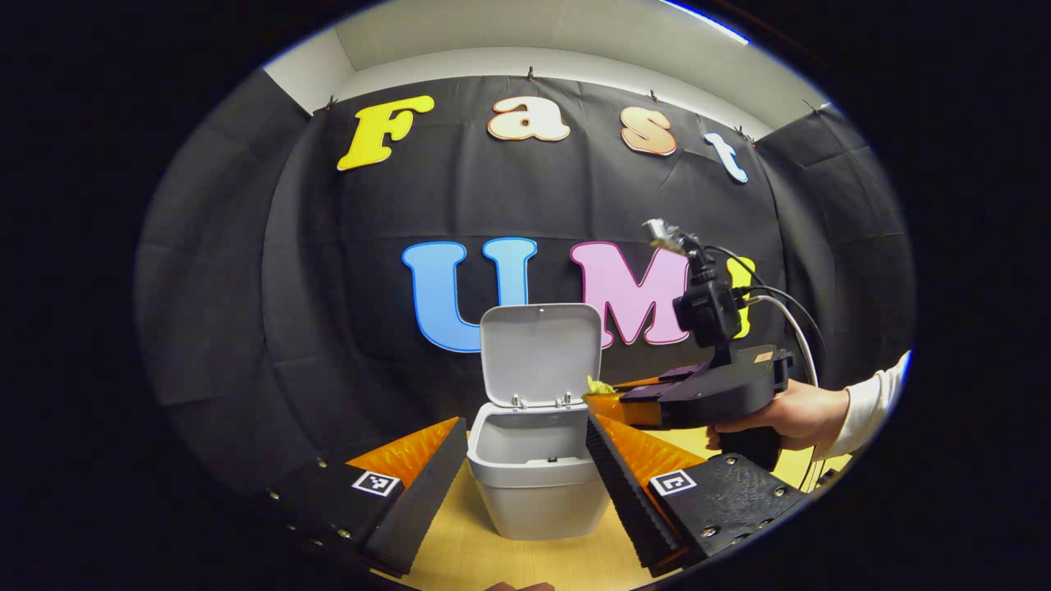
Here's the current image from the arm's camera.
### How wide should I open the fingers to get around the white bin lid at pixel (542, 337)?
About 19.9 cm

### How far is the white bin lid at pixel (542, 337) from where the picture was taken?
About 41.8 cm

